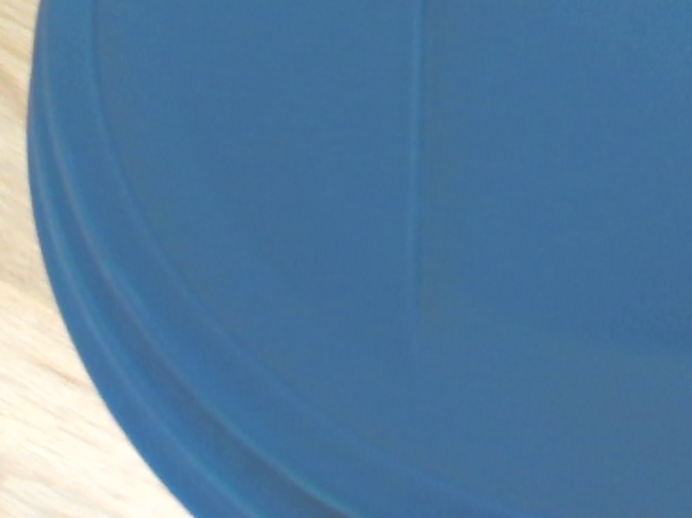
how far away is the spot at column 6, row 477 from the camera in this shot
Answer in centimetres. Return JSON. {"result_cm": 43.2}
How far back from the lens is the spot at column 30, row 28? Answer in centimetres. Return JSON. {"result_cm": 42.0}
Estimate the distance between the camera and the spot at column 23, row 490. Answer in centimetres. Return JSON. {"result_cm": 43.3}
Find the distance between the spot at column 21, row 153 and the camera. Answer in centimetres. Return JSON. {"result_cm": 42.3}
Need depth of the spot at column 12, row 205 from the camera. Answer in centimetres. Return JSON. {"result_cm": 42.5}
For this image, is the spot at column 19, row 416 less than 70 cm away from the camera? Return JSON. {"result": true}
